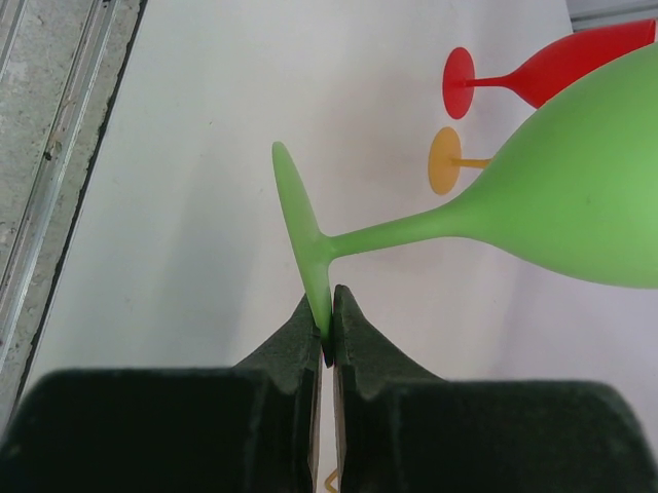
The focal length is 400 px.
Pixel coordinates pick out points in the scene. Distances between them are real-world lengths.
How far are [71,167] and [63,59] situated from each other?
4.7cm

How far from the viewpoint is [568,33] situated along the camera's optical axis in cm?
70.6

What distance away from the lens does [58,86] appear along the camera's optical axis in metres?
0.175

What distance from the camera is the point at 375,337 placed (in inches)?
3.72

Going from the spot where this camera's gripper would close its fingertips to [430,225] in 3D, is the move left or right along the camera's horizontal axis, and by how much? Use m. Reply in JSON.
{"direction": "right", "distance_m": 0.033}

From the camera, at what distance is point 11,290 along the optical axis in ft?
0.579

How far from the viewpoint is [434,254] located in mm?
475

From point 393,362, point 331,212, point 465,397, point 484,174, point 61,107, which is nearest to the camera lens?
point 465,397

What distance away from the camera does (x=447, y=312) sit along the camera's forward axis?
53.5cm

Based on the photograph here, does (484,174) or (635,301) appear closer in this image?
(484,174)

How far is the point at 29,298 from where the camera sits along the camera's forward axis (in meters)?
0.182

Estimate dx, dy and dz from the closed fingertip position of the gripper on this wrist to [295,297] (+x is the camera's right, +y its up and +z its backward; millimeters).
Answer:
(-27, -23, -164)

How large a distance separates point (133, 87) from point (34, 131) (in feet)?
0.163

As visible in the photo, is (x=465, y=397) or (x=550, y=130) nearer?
(x=465, y=397)

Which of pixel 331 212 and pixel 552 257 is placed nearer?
pixel 552 257

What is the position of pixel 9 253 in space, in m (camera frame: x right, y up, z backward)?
(-0.141, -0.003, -0.173)

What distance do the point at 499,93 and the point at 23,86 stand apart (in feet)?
1.719

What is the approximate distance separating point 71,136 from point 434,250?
38.1 centimetres

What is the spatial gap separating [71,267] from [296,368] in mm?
168

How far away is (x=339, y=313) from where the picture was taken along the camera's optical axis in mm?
111

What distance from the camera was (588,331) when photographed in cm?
66.7

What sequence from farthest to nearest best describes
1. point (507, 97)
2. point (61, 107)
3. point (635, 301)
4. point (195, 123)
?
1. point (635, 301)
2. point (507, 97)
3. point (195, 123)
4. point (61, 107)

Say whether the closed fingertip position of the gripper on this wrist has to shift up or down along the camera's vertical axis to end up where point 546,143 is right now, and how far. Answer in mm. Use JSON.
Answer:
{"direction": "up", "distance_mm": 46}

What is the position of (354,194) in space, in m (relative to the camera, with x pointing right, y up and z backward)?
(0.019, 0.044, -0.344)

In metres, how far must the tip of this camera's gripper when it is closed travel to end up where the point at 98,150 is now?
0.135

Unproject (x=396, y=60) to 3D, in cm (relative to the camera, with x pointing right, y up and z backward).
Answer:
(5.6, 16.4, -35.2)

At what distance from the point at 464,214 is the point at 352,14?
0.801 ft
